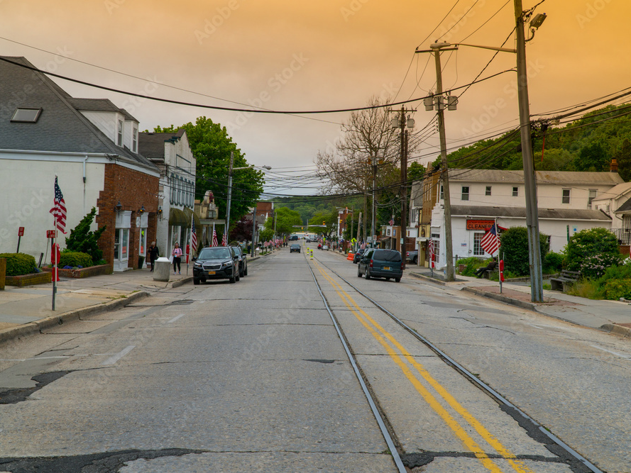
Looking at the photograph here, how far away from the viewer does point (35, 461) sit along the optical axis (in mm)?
4577

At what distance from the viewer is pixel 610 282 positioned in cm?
2139

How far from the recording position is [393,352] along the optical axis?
9502mm

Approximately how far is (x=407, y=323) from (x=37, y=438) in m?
9.35

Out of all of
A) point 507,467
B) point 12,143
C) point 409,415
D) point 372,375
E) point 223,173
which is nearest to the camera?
point 507,467

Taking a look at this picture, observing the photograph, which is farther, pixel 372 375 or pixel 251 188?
pixel 251 188

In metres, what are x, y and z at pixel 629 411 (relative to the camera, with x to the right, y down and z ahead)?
(3.51, 1.96, 6.50)

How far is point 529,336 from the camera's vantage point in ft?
40.2

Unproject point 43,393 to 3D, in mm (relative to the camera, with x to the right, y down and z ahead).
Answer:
(-3189, 1848, 6721)

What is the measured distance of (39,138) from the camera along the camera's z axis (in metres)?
26.7

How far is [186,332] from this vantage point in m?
11.4

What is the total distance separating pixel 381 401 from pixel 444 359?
9.53 feet

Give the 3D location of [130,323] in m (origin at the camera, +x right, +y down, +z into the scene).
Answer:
(-4.18, 1.97, 12.94)

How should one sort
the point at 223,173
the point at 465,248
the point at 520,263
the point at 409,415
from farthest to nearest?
1. the point at 223,173
2. the point at 465,248
3. the point at 520,263
4. the point at 409,415

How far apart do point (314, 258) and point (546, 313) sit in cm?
5411

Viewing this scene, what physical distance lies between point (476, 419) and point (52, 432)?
4122mm

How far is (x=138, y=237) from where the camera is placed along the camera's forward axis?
1273 inches

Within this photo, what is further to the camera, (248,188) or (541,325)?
(248,188)

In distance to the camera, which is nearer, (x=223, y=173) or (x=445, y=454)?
(x=445, y=454)

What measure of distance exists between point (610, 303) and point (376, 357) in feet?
45.6

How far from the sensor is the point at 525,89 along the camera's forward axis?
66.3 ft

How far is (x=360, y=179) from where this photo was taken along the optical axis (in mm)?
58753

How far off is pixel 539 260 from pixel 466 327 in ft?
29.0
